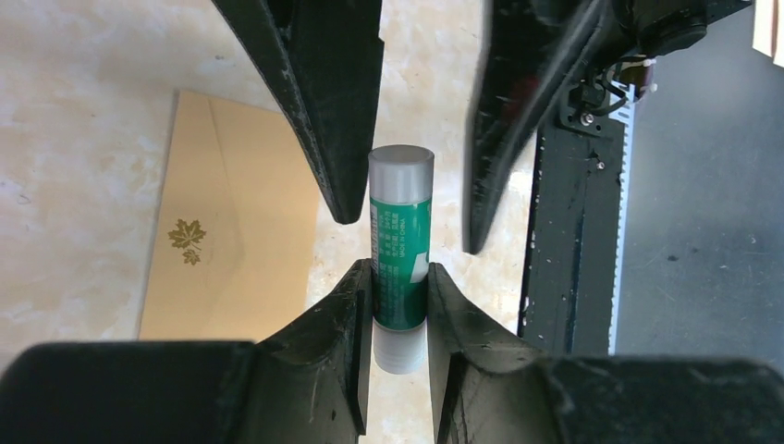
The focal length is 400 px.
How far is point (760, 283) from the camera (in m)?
0.546
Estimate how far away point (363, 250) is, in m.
0.337
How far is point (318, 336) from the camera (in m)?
0.080
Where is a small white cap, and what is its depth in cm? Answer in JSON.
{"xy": [398, 346], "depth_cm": 14.0}
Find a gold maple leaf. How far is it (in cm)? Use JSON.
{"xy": [186, 236], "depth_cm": 28.4}
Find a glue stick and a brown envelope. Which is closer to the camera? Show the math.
Glue stick: at (401, 162), depth ≈ 11.2 cm
Brown envelope: at (232, 252), depth ≈ 29.6 cm
Compare the depths: 11.2 < 29.6
Closer to the camera: glue stick
